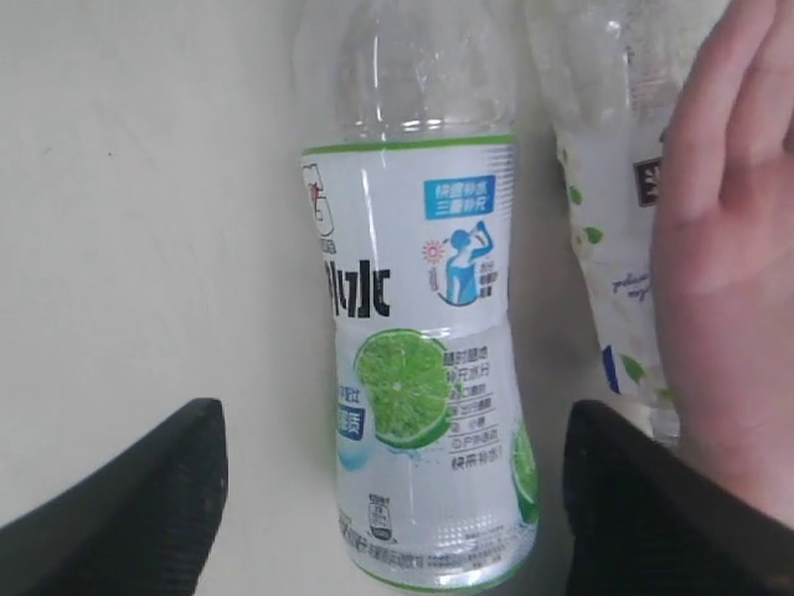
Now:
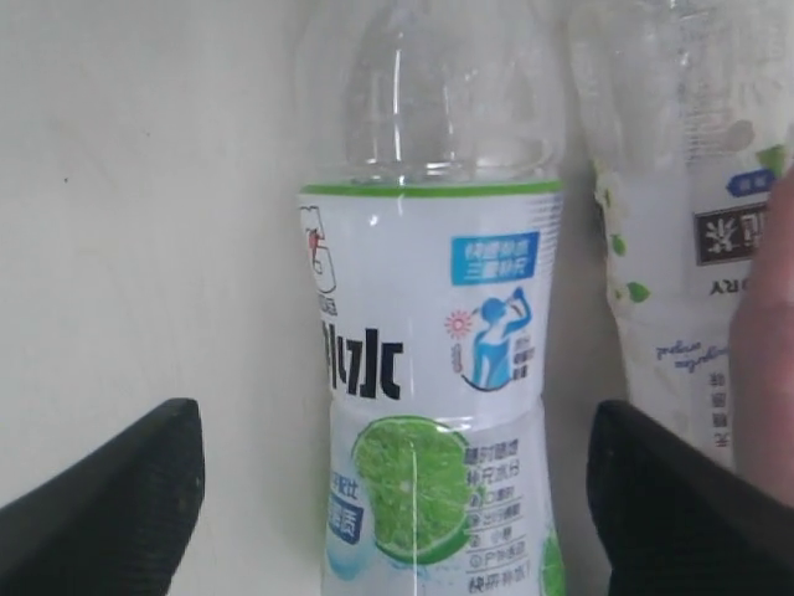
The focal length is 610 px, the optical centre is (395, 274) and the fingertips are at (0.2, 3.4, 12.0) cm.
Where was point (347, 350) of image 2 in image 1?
[346, 281]
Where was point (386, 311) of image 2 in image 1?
[375, 244]
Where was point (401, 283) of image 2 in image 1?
[385, 220]
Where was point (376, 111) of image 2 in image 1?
[360, 82]
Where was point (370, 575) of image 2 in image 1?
[372, 463]
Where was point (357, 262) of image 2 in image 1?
[350, 206]
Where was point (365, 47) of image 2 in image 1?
[349, 33]
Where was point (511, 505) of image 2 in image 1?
[484, 399]
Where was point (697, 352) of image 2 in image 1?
[645, 281]
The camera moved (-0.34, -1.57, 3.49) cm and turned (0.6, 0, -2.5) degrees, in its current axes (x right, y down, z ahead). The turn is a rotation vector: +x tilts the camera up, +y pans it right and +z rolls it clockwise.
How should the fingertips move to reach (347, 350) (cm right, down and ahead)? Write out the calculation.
In image 1: (346, 281)
Lens distortion: small
With the camera's turn undone = (346, 281) rotated by (-0.6, 0, 2.5) degrees = (346, 285)
Parallax in y = 285 - 350 = -65 px
Pixels from centre = 285 - 274 = 11 px
Depth = (focal length · move down - pixels from centre · move ahead) / parallax = (610 · (-1.57) - 11 · 3.49) / (-65) = (-957.7 - 38.39) / (-65) = -996.09 / (-65) = 15.3 cm
Right of the camera = (x - centre x) · depth / focal length = (347 - 395) · 15.3 / 610 = -1.2 cm
Down from the camera = (y - centre y) · depth / focal length = (350 - 274) · 15.3 / 610 = 1.9 cm
Offset = (right, down, depth) - fingertips = (-1.2, 1.9, 15.3) - (0.2, 3.4, 12.0) = (-1.4, -1.5, 3.3) cm
Is that point where the fingertips would close? no
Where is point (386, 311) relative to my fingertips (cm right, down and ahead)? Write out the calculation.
In image 1: (375, 244)
Lens distortion: small
With the camera's turn undone = (375, 244) rotated by (-0.6, 0, 2.5) degrees = (376, 250)
Parallax in y = 250 - 311 = -61 px
Pixels from centre = 250 - 274 = -24 px
Depth = (focal length · move down - pixels from centre · move ahead) / parallax = (610 · (-1.57) - (-24) · 3.49) / (-61) = (-957.7 - (-83.76)) / (-61) = -873.94 / (-61) = 14.3 cm
Right of the camera = (x - centre x) · depth / focal length = (386 - 395) · 14.3 / 610 = -0.2 cm
Down from the camera = (y - centre y) · depth / focal length = (311 - 274) · 14.3 / 610 = 0.9 cm
Offset = (right, down, depth) - fingertips = (-0.2, 0.9, 14.3) - (0.2, 3.4, 12.0) = (-0.4, -2.5, 2.3) cm
Is that point where the fingertips would close? no
